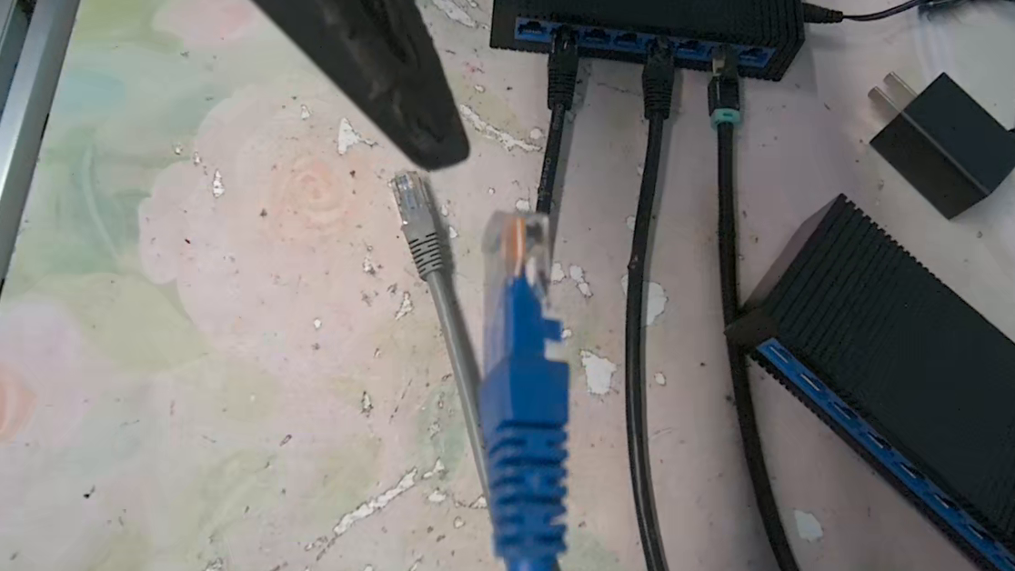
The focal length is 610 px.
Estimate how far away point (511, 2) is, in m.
0.266
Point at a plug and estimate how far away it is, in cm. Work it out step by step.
Location: (946, 143)
Edge pixels: (884, 84), (994, 189)
Size in pixels = √((994 − 884)² + (189 − 84)²) = 152 px
True size ≈ 6.5 cm
Depth = focal length × true size / size in pixels = 610 × 6.5 / 152 = 26.1 cm
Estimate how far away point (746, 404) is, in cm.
24.2
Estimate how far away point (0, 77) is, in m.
0.263
